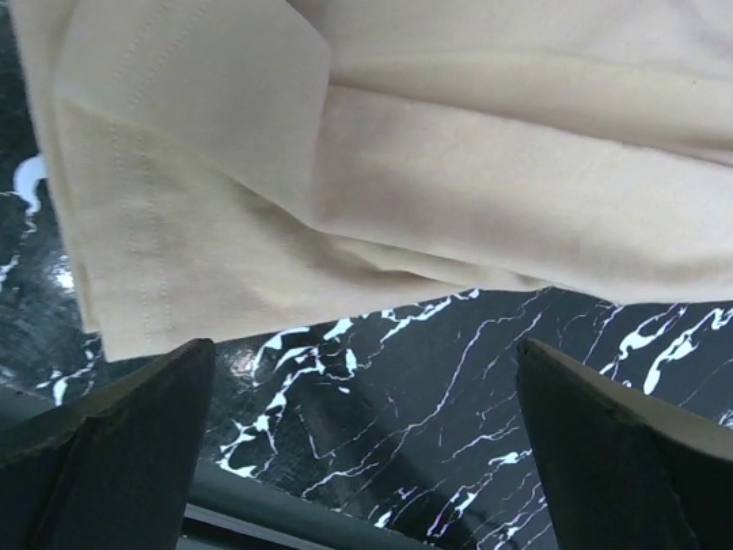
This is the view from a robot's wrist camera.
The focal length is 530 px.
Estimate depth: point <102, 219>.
The distance between the lens and point <102, 219> is 16.3 centimetres.

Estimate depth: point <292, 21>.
The distance between the lens and point <292, 21> is 13.5 centimetres.

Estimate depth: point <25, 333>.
The distance between the lens and point <25, 333> is 18.4 centimetres.

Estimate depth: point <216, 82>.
The distance between the lens and point <216, 82> is 14.0 centimetres.

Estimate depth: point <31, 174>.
The distance between the lens and point <31, 174> is 16.2 centimetres.

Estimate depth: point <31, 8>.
The distance between the lens and point <31, 8> is 13.0 centimetres.

